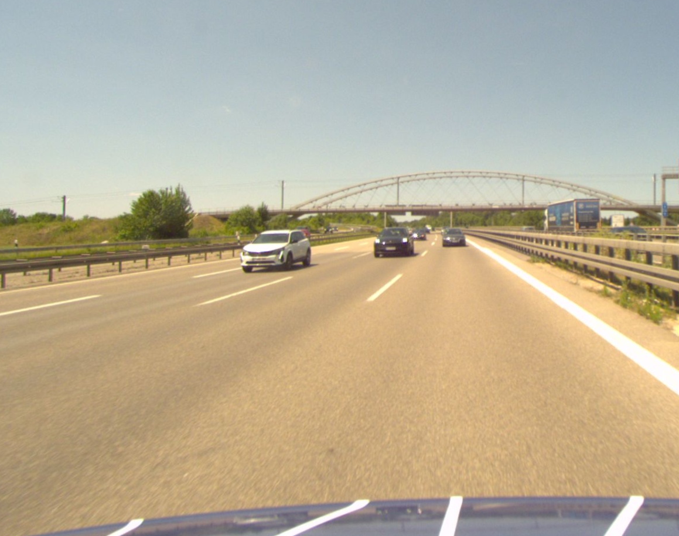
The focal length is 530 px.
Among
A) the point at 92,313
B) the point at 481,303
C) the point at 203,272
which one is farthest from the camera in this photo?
the point at 203,272

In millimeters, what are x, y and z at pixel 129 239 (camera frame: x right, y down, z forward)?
(-21938, -3382, 65433)

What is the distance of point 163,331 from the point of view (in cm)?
1031

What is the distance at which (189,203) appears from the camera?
2841 inches

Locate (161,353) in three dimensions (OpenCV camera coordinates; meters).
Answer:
(-2.34, 1.17, 8.34)

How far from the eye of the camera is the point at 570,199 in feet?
163

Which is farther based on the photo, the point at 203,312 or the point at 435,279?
the point at 435,279

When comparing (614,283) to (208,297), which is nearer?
(614,283)

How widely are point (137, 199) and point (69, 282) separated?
160ft

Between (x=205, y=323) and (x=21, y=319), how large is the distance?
4.63 m

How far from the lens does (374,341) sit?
26.6 ft

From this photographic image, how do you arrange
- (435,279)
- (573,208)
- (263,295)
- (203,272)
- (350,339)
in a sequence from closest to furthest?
(350,339), (263,295), (435,279), (203,272), (573,208)

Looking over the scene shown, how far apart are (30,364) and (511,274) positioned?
43.5 ft

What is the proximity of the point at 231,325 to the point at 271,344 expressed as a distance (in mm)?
2181

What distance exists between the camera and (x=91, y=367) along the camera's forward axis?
25.9 feet

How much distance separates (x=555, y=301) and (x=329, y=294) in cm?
591

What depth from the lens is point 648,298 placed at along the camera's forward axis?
9.59 metres

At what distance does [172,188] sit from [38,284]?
50942 mm

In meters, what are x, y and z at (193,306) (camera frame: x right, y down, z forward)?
(-3.10, 0.84, 13.22)

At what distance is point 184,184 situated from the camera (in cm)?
7155

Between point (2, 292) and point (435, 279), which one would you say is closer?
point (435, 279)

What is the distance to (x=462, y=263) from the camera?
75.0 feet

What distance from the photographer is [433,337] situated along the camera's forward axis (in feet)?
26.3
